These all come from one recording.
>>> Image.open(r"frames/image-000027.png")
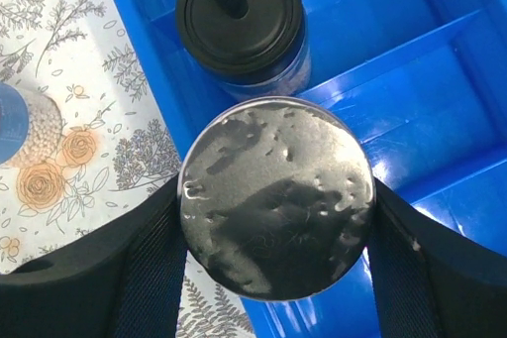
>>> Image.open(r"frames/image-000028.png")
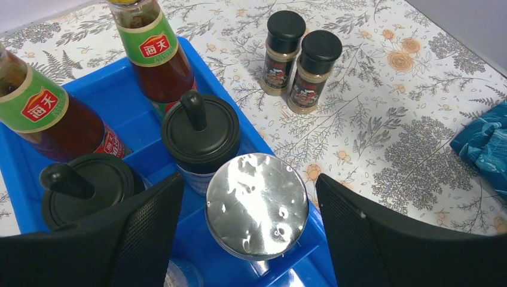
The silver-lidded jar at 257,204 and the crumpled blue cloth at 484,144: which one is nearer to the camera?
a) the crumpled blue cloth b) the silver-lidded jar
b
